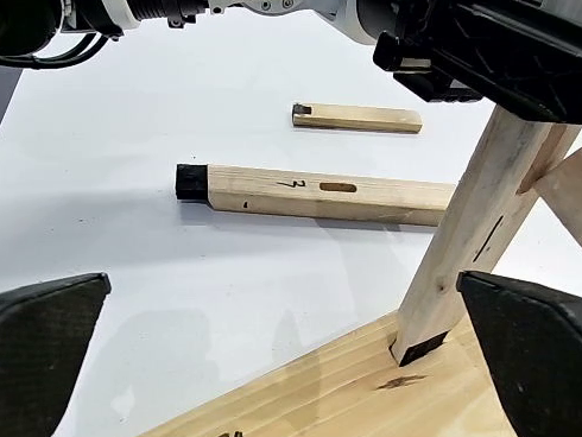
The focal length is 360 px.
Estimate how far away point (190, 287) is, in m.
0.260
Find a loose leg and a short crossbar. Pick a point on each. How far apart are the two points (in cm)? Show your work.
Loose leg: at (316, 192), depth ≈ 29.7 cm
Short crossbar: at (356, 116), depth ≈ 37.3 cm
Difference in the image plane ≈ 10.5 cm
Depth difference = 37.3 − 29.7 = 7.6 cm
Straight-line distance = √(difference in the image plane² + depth difference²) = √(10.5² + 7.6²) = 13.0 cm
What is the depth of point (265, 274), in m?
0.272
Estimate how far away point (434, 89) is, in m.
0.163
